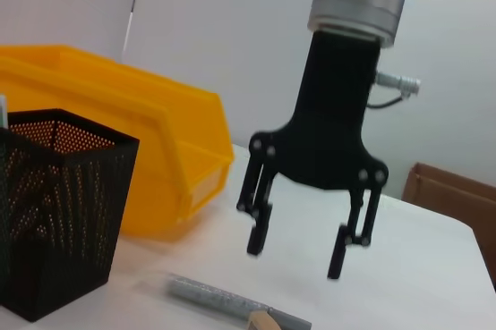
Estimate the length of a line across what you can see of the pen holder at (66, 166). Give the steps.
Real size ≈ 12.8 cm
Opposite edges: (69, 113), (69, 302)
Size in the image = 302 − 113 = 189 px
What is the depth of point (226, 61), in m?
0.88
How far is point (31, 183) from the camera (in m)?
0.31
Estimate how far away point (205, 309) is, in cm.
39.0
